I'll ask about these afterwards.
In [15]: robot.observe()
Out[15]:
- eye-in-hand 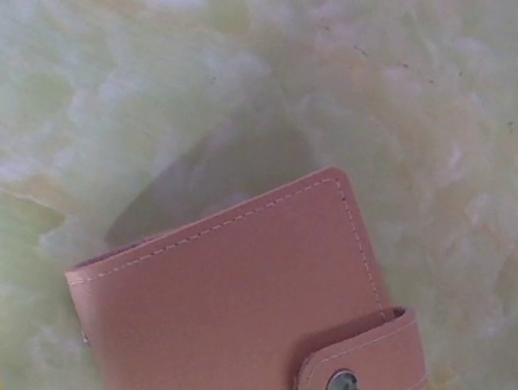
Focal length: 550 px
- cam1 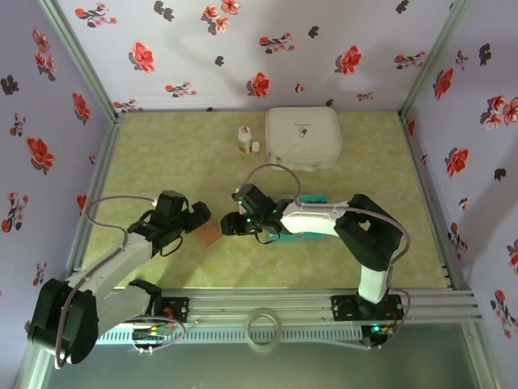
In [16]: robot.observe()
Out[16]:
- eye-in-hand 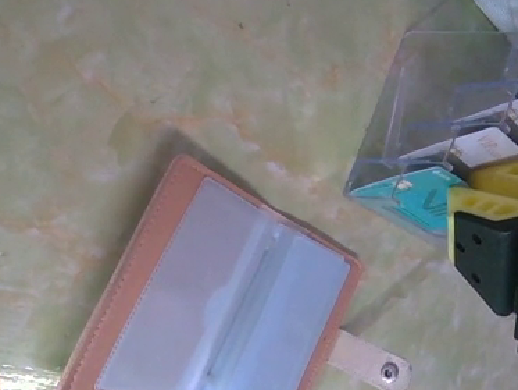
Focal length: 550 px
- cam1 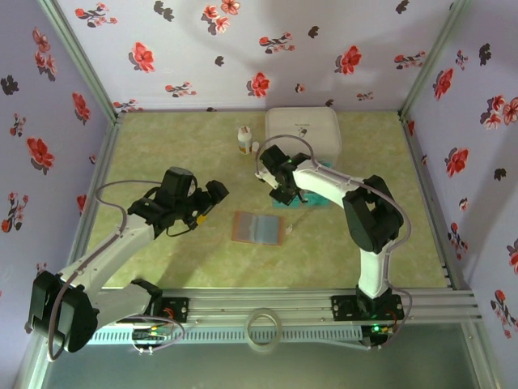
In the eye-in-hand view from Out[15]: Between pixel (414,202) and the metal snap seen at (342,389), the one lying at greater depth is pixel (414,202).
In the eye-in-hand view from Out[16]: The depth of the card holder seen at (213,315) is 0.252 m.
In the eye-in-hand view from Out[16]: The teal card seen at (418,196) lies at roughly 0.314 m from the camera.
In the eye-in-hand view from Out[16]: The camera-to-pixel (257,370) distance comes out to 0.282 m.
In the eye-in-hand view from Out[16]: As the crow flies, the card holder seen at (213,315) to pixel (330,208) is 0.094 m.
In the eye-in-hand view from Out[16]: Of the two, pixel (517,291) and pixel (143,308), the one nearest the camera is pixel (143,308).
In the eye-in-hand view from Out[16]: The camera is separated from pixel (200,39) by 0.228 m.
